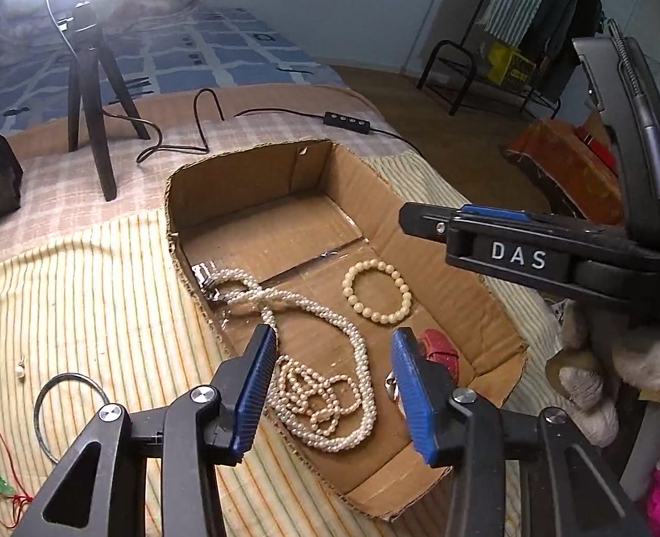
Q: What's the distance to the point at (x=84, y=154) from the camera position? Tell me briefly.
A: Maybe 0.286 m.
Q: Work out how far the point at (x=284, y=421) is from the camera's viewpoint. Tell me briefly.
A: Depth: 0.183 m.
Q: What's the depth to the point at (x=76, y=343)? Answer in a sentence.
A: I'd estimate 0.177 m.
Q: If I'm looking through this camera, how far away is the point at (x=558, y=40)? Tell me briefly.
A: 1.230 m.
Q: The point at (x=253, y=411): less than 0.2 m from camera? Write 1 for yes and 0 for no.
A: 1
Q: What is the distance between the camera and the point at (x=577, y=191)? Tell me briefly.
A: Maybe 1.147 m.
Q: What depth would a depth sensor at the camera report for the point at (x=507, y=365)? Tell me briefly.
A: Roughly 0.211 m.
